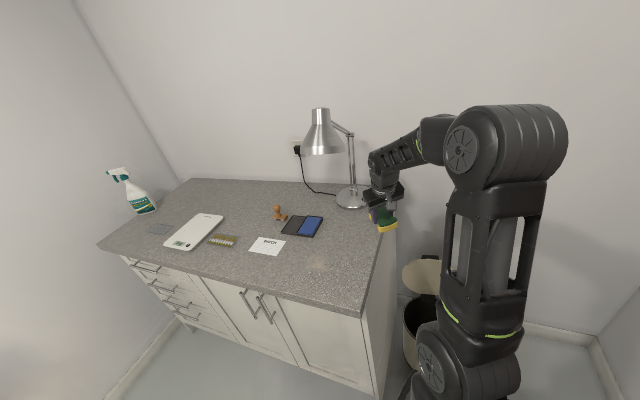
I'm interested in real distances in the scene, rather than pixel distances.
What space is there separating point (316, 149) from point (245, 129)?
2.306 feet

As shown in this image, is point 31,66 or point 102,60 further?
point 102,60

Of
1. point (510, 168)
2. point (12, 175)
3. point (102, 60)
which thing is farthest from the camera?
point (102, 60)

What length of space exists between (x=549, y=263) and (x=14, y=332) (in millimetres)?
2310

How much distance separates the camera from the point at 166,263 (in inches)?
38.45

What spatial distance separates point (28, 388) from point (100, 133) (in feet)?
3.999

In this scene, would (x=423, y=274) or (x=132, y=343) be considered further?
(x=132, y=343)

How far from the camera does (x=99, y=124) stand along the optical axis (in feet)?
4.198

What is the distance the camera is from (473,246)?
281 mm

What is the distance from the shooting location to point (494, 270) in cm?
29.1

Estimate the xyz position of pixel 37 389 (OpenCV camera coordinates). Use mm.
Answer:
(-1300, 872, 1134)

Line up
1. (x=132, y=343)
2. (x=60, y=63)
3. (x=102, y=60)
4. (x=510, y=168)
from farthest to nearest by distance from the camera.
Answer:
1. (x=132, y=343)
2. (x=102, y=60)
3. (x=60, y=63)
4. (x=510, y=168)

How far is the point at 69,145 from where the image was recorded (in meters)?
1.179

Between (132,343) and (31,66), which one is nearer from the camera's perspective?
(31,66)

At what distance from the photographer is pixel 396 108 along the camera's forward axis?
0.911 m

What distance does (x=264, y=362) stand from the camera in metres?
1.464

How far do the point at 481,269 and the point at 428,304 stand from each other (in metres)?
1.160

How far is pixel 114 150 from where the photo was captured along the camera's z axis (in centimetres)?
134.7

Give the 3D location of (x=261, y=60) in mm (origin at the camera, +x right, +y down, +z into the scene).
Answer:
(-236, -562, 992)

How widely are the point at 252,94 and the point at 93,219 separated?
106.4cm

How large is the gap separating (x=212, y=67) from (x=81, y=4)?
0.720m

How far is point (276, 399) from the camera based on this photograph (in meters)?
1.302

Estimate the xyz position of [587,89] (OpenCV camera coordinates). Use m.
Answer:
(0.755, -0.312, 0.695)
